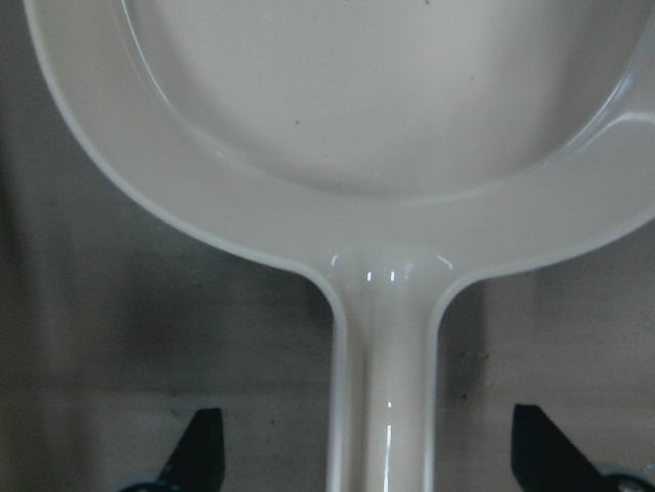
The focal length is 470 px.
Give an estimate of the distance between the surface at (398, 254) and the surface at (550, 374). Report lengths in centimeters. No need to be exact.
~12 cm
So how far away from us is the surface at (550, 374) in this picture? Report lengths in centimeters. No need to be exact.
Approximately 21 cm.
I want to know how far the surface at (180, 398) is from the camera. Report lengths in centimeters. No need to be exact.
Roughly 22 cm.
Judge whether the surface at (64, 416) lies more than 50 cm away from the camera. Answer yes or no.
No.
